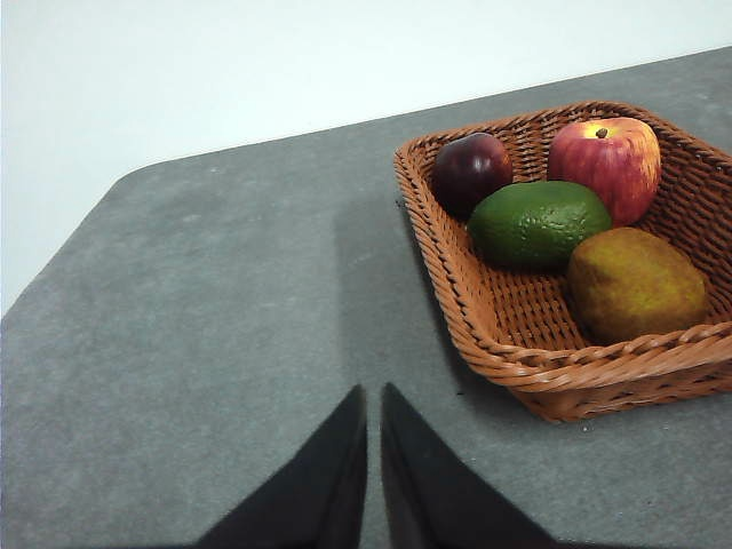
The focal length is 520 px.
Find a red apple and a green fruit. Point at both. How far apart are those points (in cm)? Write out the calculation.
Red apple: at (611, 154), depth ≈ 32.6 cm
Green fruit: at (530, 225), depth ≈ 30.9 cm
Offset across the image ≈ 7.2 cm
Depth offset = 32.6 - 30.9 = 1.7 cm
Distance = √(offset across the image² + depth offset²) = √(7.2² + 1.7²) = 7.4 cm
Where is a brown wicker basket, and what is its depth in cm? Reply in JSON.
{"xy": [511, 326], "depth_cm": 29.8}
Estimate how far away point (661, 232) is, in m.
0.350
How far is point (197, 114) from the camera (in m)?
0.680
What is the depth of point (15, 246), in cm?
73.6
